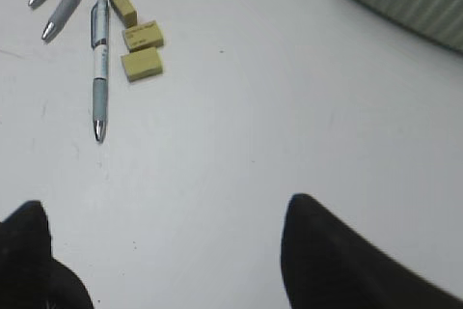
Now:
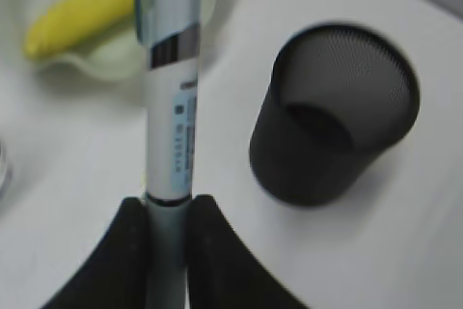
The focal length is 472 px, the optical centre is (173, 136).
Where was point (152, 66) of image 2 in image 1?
moved
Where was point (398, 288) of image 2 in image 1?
out of view
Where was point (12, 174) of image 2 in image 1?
out of view
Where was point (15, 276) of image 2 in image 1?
out of view
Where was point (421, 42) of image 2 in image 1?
out of view
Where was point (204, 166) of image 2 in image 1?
out of view
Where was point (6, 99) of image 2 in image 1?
out of view
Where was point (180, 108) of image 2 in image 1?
moved
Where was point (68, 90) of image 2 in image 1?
out of view
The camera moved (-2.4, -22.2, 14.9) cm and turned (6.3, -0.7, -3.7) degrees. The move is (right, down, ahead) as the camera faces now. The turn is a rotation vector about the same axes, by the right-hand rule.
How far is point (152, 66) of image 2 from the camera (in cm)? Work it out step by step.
Match in image 1: it moved, so can't triangulate
Estimated depth ≈ 9.3 cm
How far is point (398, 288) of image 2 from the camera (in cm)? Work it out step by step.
Match in image 1: out of view, so can't triangulate
Estimated depth ≈ 31.0 cm
